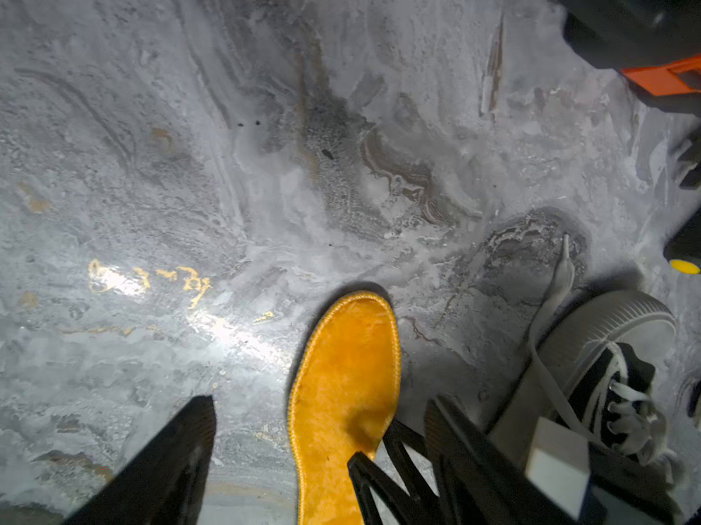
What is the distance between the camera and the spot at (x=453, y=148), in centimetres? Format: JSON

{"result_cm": 18.9}

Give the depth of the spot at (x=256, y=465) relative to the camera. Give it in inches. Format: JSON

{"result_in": 8.5}

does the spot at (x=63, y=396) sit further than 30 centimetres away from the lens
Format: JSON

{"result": false}

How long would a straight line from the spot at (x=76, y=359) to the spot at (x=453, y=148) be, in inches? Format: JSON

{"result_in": 9.7}

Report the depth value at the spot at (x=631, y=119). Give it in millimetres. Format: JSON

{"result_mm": 237}

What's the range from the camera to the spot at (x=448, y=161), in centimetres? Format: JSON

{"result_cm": 19.1}

